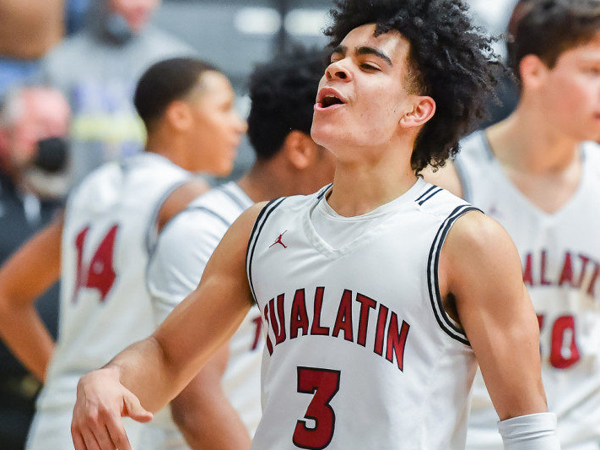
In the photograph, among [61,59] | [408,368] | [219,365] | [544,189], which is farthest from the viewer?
[61,59]

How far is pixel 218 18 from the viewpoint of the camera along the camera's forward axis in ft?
58.7

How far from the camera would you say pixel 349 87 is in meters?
5.33

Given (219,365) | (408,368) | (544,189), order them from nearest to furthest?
(408,368)
(219,365)
(544,189)

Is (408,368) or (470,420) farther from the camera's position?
(470,420)

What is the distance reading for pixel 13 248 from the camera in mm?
11766

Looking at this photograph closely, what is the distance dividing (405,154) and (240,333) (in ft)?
5.89

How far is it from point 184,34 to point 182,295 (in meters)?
11.0

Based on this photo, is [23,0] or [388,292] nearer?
[388,292]

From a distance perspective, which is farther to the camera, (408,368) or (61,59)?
(61,59)

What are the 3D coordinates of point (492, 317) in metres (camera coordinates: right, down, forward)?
(0.37, 0.18, 5.04)

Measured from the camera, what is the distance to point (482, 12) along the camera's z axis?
1481 cm

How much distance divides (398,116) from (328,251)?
326 mm

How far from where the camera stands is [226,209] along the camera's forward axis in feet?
23.0

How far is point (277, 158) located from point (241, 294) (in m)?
1.87

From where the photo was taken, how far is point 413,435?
5106 millimetres

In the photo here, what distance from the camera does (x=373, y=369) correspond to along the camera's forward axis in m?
5.12

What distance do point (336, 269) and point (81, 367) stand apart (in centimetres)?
315

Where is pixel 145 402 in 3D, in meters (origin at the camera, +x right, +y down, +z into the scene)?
(-0.32, 0.36, 5.33)

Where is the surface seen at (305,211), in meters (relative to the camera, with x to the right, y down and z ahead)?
(0.01, -0.03, 5.57)

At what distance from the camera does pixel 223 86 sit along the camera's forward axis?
8551mm

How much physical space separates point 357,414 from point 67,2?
12.0m

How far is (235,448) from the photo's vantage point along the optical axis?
632cm
